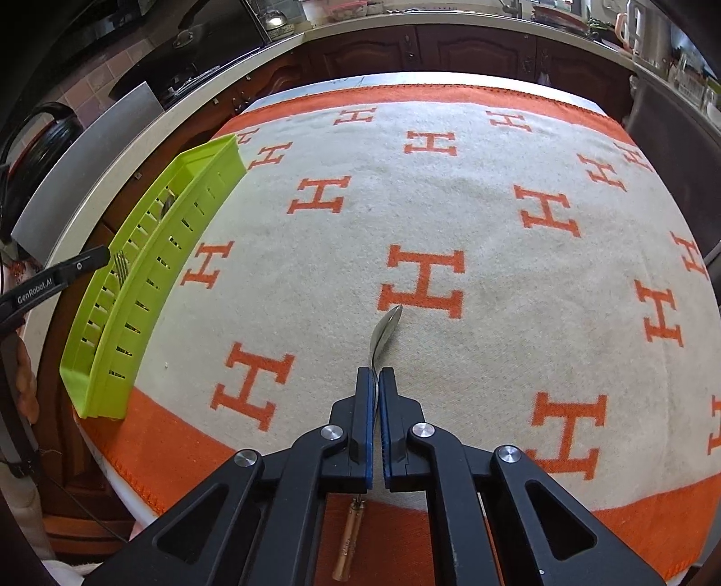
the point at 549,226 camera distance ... 0.154 m
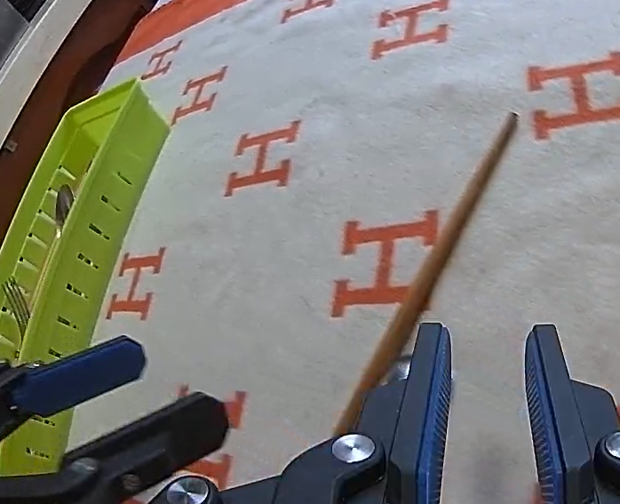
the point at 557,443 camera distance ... 0.077 m
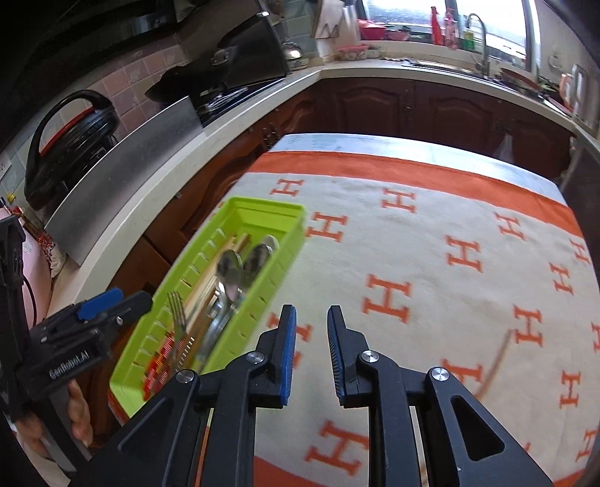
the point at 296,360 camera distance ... 0.196 m
